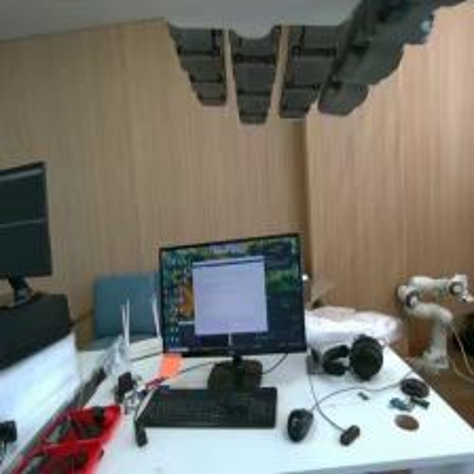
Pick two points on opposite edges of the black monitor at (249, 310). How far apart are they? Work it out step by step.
Actual size ≈ 55.0 cm
Endpoints: (160, 316), (304, 307)
Apparent size = √((304 - 160)² + (316 - 307)²) = 144 px
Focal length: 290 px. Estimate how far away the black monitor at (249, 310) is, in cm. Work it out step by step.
Distance = focal length × actual size / apparent size = 290 × 55.0 / 144 = 110.8 cm
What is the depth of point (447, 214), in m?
2.73
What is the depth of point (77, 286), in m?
2.93
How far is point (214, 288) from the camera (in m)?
1.10
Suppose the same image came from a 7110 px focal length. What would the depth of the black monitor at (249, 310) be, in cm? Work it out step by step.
Distance = focal length × actual size / apparent size = 7110 × 55.0 / 144 = 2715.6 cm
